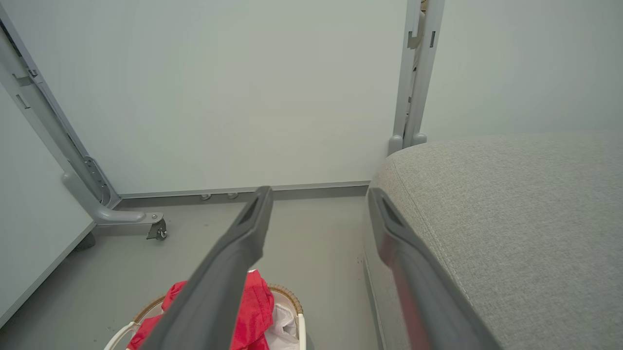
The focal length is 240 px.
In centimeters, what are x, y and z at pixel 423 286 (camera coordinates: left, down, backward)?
(-3.0, 2.5, -6.4)

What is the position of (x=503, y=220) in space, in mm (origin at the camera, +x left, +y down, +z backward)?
(-202, 29, -246)

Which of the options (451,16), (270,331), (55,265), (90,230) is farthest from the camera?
(90,230)

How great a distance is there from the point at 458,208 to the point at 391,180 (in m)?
0.127

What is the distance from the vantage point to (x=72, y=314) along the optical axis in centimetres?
57.8

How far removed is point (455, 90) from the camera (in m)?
0.618

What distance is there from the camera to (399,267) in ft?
0.243

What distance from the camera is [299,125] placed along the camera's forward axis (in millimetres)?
690

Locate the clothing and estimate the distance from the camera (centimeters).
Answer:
(253, 306), 42.8 centimeters

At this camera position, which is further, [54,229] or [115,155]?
[115,155]

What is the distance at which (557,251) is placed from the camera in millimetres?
205

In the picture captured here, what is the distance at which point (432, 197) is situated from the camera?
311 millimetres

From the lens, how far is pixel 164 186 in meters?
0.830

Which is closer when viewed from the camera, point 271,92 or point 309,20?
point 309,20

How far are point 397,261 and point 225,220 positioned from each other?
82.8cm

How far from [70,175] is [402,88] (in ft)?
3.140

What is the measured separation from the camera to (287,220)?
31.54 inches

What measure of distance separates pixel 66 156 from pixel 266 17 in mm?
716
